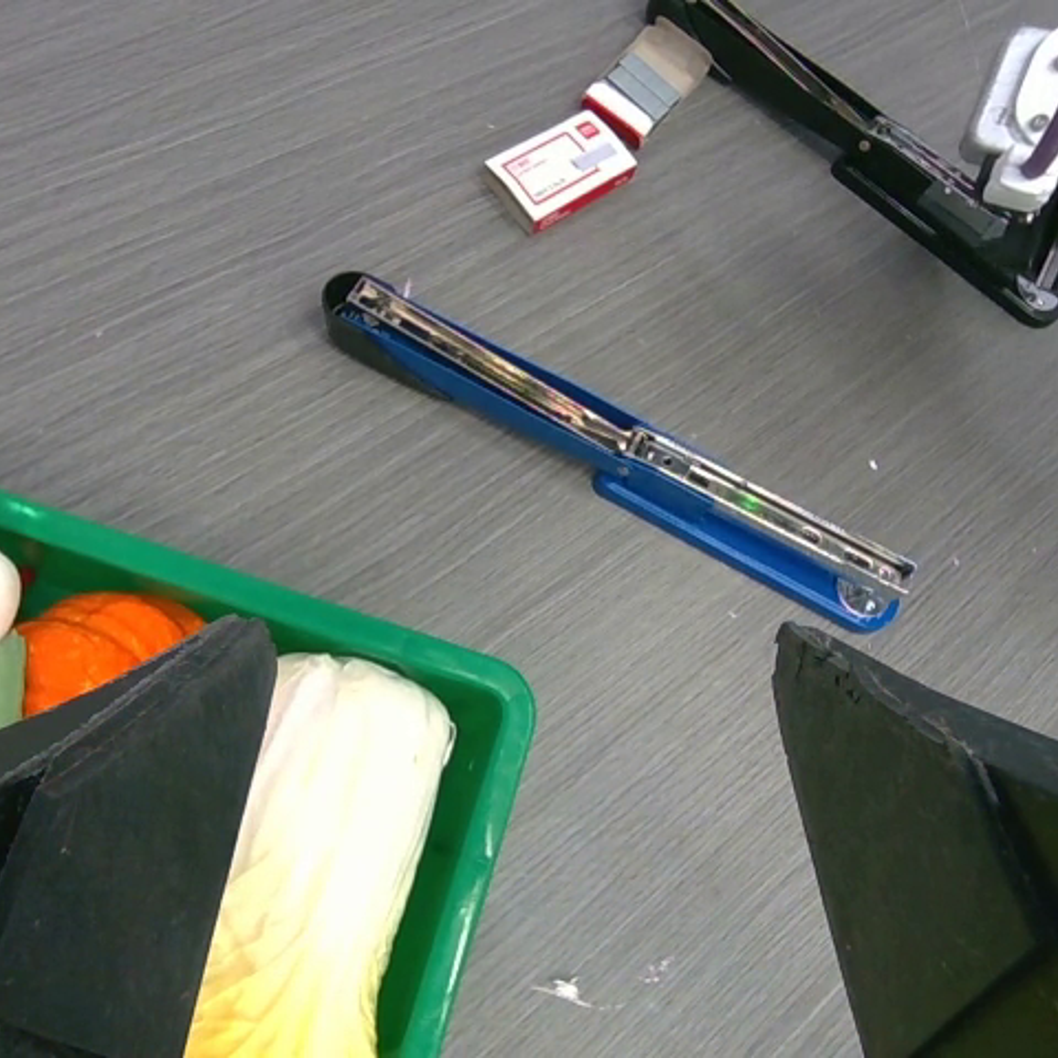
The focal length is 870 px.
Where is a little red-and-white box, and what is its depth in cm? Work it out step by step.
Position in the image: (574, 164)
Endpoints: (540, 132), (583, 209)
Apparent span = sqrt((583 - 540)**2 + (209 - 132)**2) = 88 px
Physical span ~ 4.3 cm
Distance = focal length * physical span / apparent span = 870 * 4.3 / 88 = 42.5 cm
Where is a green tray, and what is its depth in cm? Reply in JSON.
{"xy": [76, 552], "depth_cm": 26.7}
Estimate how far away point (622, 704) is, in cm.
36.1
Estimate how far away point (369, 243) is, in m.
0.393
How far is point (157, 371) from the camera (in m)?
0.351
